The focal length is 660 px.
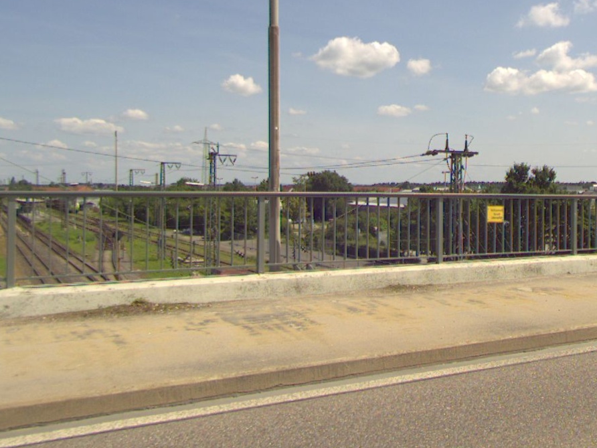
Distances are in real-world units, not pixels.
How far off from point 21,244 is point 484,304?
4662 mm

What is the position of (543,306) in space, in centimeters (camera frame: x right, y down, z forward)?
(260, 84, 677)

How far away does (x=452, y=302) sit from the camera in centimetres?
702

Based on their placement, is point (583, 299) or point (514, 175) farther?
point (514, 175)

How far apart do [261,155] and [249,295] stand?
163 centimetres

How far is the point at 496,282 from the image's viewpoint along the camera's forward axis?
8259mm

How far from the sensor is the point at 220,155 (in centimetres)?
6464

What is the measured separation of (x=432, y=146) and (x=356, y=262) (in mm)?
22878

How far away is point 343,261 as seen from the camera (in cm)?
812

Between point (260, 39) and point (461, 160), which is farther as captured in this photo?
point (461, 160)

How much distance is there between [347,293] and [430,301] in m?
0.93

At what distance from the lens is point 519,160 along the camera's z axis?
59.2 meters

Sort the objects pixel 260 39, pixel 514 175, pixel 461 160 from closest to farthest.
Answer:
1. pixel 260 39
2. pixel 461 160
3. pixel 514 175

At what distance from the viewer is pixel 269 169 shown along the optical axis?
26.1 feet

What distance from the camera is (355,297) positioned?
7187 mm

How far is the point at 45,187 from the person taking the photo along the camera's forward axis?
6.74 meters

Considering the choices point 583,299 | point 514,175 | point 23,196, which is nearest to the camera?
point 23,196

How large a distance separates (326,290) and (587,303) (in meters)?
2.94

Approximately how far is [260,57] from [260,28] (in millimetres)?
350

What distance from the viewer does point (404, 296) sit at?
7.48 meters

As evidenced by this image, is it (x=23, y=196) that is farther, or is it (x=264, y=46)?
(x=264, y=46)

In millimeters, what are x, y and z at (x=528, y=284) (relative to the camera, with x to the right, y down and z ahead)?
(2864, 732, 7979)

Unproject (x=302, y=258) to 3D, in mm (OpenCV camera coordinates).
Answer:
(61, 381, 7882)
